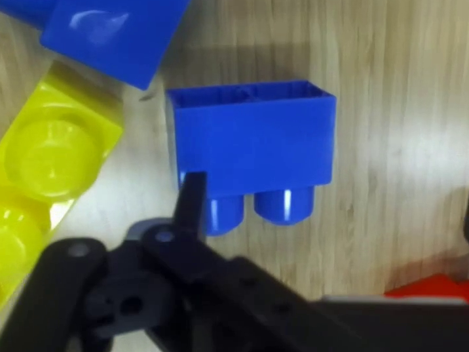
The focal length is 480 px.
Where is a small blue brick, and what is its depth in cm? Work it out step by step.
Pixel: (254, 137)
Edge pixels: (175, 164), (332, 151)
Span in pixels = sqrt((332 - 175)^2 + (164 - 151)^2) = 158 px
True span: about 6.1 cm
Distance = focal length * true span / span in pixels = 480 * 6.1 / 158 = 18.5 cm
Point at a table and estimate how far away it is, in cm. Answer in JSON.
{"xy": [425, 59], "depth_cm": 22.6}
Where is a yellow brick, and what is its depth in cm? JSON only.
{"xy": [9, 211], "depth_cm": 14.6}
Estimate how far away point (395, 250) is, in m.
0.26
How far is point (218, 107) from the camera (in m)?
0.17
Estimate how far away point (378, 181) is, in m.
0.24
